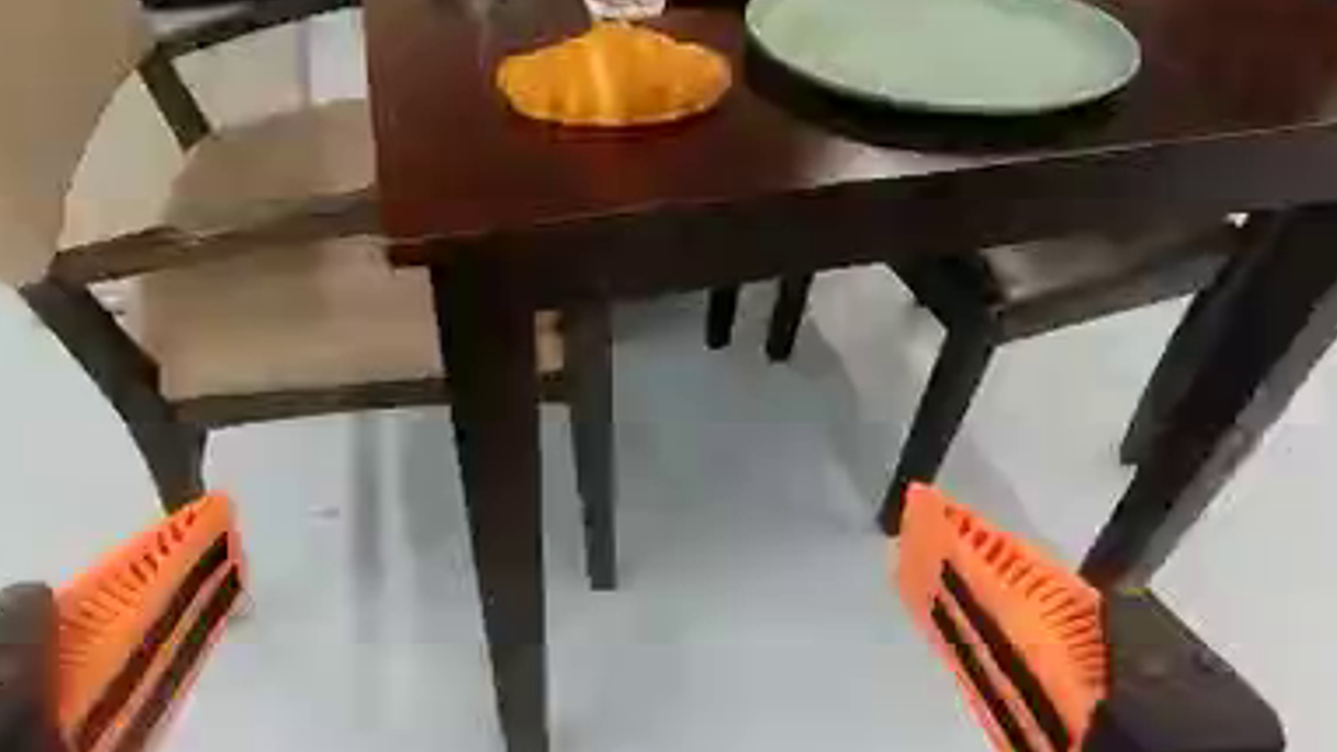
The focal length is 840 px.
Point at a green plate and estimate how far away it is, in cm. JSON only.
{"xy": [911, 36], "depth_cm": 59.0}
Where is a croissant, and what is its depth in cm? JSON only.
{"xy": [610, 78], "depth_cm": 48.6}
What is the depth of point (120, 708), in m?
0.133
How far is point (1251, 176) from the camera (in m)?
0.523
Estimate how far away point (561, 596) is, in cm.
106.0
